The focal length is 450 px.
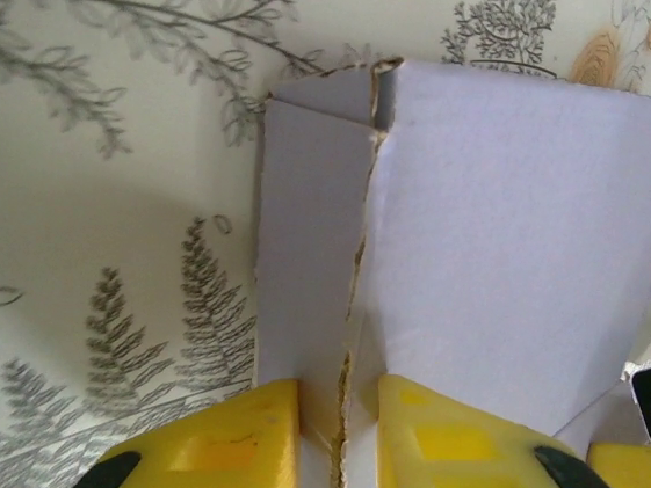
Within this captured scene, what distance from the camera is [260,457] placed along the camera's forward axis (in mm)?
63

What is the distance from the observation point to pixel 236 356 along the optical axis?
10.8cm

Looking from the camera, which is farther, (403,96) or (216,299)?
(216,299)

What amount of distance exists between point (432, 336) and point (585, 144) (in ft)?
0.22

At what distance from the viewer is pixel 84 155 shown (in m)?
0.07

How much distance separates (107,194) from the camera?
75 millimetres

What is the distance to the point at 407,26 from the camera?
0.10 metres

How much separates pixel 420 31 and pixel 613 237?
103mm

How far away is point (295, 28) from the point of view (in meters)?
0.08

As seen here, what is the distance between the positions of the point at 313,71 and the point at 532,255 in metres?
0.07

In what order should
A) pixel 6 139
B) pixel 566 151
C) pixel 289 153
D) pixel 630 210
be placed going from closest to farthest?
1. pixel 6 139
2. pixel 289 153
3. pixel 566 151
4. pixel 630 210

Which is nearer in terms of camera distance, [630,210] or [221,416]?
[221,416]

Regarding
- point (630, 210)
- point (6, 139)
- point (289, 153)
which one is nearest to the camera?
point (6, 139)

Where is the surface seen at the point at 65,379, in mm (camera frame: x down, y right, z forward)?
(25, -48, 83)

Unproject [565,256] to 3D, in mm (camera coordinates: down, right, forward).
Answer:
(4, 71, 132)

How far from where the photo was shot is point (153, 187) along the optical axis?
3.11 inches

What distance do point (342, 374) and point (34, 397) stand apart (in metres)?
0.06

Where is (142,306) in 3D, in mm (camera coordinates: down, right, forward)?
(12, -35, 87)

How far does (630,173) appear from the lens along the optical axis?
0.472ft

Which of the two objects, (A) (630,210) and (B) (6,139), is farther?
(A) (630,210)

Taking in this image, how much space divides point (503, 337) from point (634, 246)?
9.0cm

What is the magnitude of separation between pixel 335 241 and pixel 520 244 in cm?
5.5

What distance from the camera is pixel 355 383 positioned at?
0.287 feet
